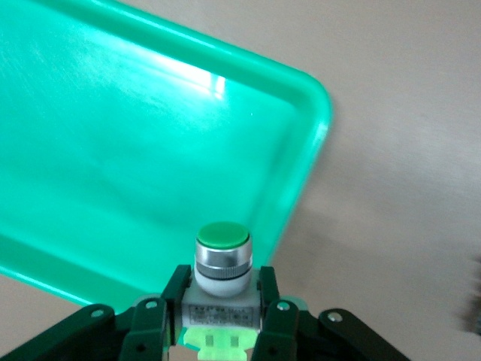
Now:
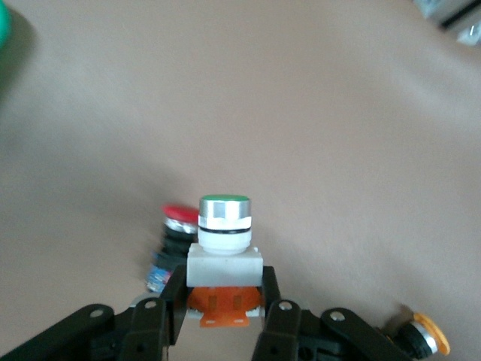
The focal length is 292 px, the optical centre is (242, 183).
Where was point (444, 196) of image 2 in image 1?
out of view
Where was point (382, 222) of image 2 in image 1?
out of view
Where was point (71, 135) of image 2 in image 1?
[384, 207]
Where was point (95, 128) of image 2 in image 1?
[411, 196]
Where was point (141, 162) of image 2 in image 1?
[463, 224]
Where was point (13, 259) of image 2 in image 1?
hidden
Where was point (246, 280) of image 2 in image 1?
moved
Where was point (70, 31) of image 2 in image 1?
[376, 93]
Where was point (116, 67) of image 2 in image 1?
[433, 123]
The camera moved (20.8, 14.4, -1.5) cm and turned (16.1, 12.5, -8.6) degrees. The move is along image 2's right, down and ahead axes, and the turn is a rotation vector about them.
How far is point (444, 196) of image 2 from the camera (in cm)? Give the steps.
Same point in image 1: out of view, so can't triangulate
Depth by eye: about 29.3 cm
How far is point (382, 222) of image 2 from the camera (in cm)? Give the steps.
Same point in image 1: out of view, so can't triangulate
Depth by eye: about 28.6 cm
